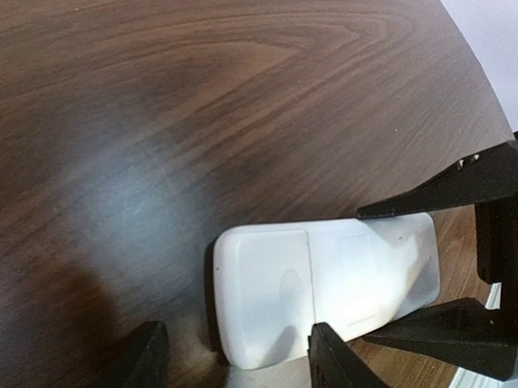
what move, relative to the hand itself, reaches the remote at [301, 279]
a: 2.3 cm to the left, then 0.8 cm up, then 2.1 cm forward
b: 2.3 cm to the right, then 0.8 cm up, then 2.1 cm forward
b: 2.3 cm to the right, then 0.8 cm up, then 2.1 cm forward
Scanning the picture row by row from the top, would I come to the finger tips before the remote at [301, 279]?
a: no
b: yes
a: no
